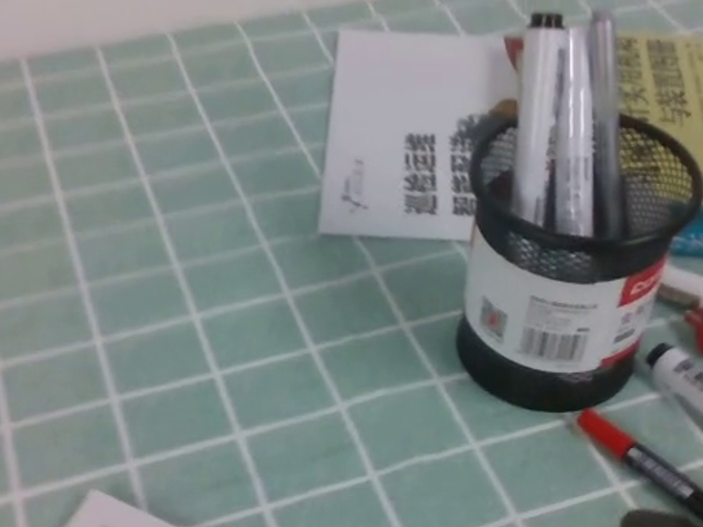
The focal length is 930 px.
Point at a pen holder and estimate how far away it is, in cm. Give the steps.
Pixel: (556, 305)
Edge pixels: (471, 254), (662, 270)
Size in the image = √((662 - 471)² + (270 - 254)²) = 192 px
True size ≈ 7.7 cm
Depth = focal length · true size / size in the image = 930 · 7.7 / 192 = 37.3 cm
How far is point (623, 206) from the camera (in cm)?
38.0
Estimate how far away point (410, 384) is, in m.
0.444
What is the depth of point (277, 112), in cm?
60.3
